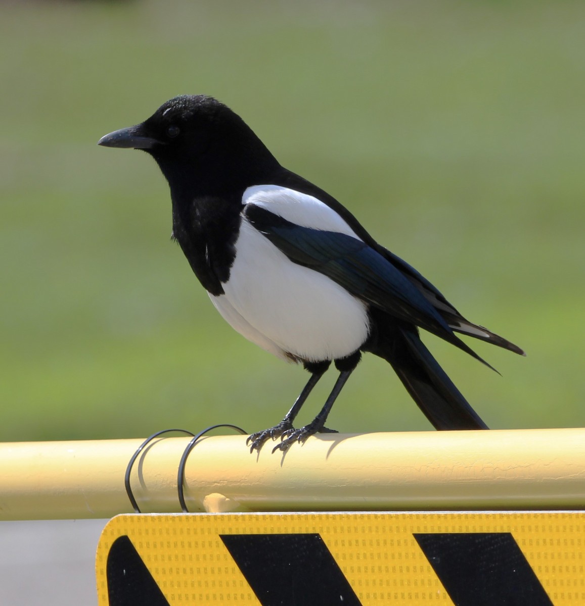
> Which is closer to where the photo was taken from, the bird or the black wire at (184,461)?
The black wire.
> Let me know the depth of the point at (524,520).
716 millimeters.
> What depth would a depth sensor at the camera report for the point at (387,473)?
763 millimeters.
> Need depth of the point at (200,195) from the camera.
1037 millimeters.
